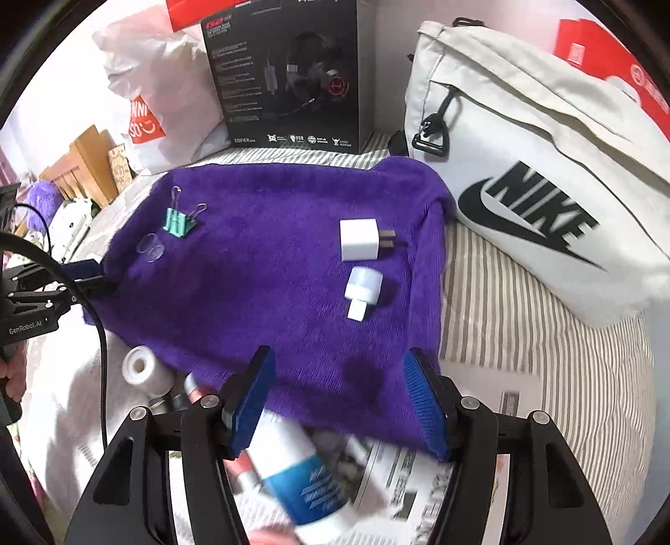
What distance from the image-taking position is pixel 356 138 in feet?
0.960

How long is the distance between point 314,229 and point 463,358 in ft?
0.547

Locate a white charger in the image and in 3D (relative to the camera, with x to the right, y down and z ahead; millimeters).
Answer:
[358, 240], at (13, -33, 189)

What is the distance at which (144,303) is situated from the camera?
197 millimetres

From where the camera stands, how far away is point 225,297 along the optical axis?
196 millimetres

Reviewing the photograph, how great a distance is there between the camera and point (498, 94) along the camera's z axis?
0.134 metres

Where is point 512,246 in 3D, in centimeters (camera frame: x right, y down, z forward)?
(15.2, -3.4, 18.9)

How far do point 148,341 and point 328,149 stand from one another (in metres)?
0.310

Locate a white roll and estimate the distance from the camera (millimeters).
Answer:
[143, 371], 128 millimeters

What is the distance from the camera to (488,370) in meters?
0.153

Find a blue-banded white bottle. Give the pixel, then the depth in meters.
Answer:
[304,474], 0.104 meters

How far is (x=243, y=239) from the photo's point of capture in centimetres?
23.0

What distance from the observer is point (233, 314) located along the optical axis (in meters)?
0.187

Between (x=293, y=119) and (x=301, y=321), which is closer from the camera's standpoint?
(x=301, y=321)

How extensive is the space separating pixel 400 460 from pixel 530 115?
0.864ft

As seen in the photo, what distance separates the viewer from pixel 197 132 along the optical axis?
0.299 metres

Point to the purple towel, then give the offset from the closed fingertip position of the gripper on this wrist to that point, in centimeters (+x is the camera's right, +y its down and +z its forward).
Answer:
(268,268), offset (-6.1, -5.0, 8.0)

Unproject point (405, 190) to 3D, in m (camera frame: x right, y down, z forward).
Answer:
(0.058, -0.085, 0.218)

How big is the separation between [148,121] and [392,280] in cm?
38.4

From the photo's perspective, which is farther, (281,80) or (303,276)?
(281,80)

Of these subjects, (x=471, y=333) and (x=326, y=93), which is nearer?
(x=471, y=333)
